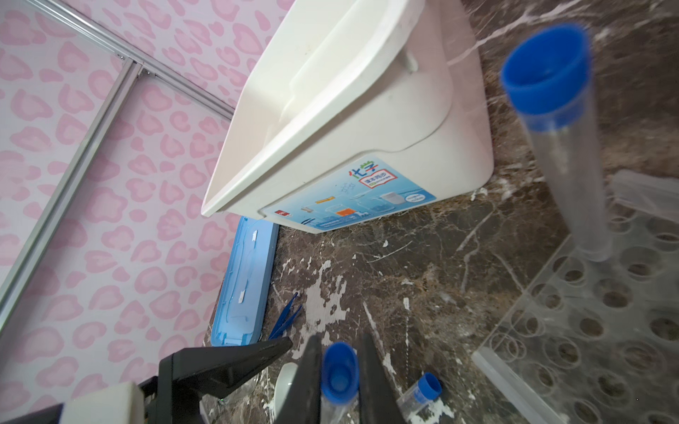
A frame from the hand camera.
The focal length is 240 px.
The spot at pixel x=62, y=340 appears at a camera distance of 21.8 in.
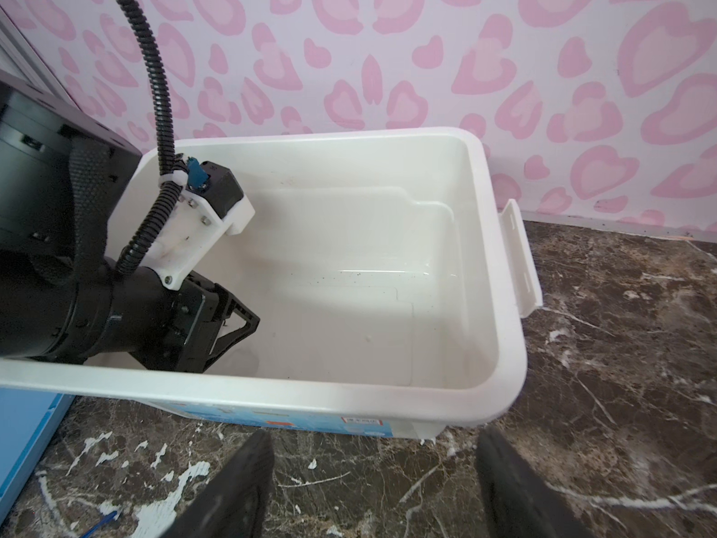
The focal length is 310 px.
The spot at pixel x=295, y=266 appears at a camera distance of 16.5 in.
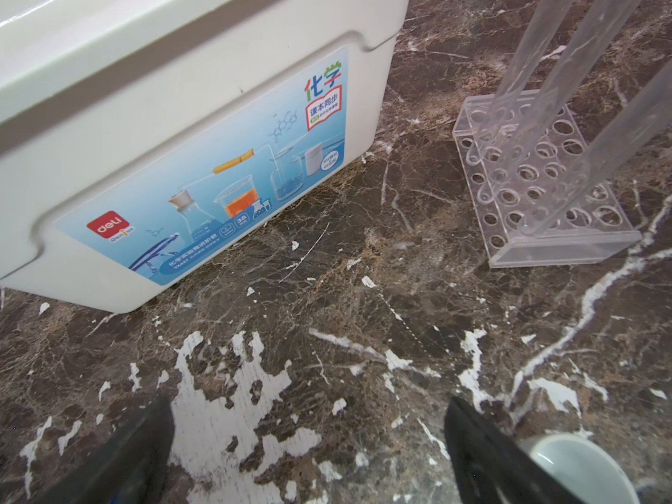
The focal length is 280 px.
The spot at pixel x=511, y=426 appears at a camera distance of 7.4 in.
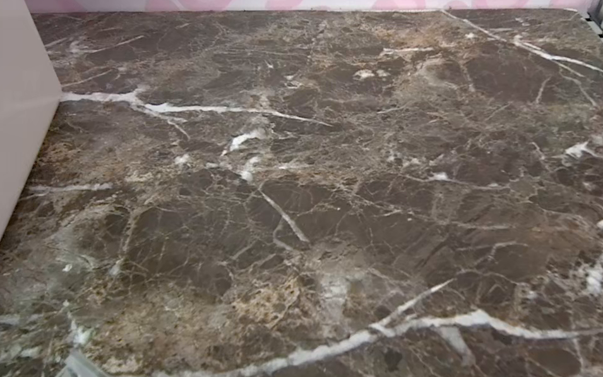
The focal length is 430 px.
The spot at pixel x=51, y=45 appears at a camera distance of 14.7 in.
